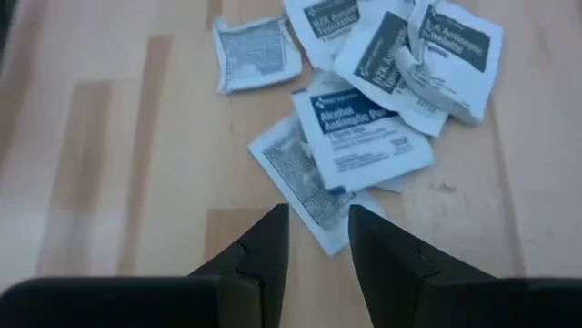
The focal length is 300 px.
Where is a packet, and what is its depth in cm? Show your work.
Position in the image: (447, 65)
Opposite edges: (410, 44), (494, 77)
Apparent size = sqrt((494 - 410)^2 + (77 - 44)^2) = 90 px
True size ≈ 4.1 cm
Distance = focal length * true size / apparent size = 300 * 4.1 / 90 = 13.7 cm
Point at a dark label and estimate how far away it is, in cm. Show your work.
Position in the image: (376, 69)
Opposite edges: (372, 84), (406, 21)
Apparent size = sqrt((406 - 372)^2 + (84 - 21)^2) = 72 px
True size ≈ 3.3 cm
Distance = focal length * true size / apparent size = 300 * 3.3 / 72 = 13.8 cm
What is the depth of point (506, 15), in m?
0.140
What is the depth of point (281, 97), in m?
0.148
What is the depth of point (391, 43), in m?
0.132
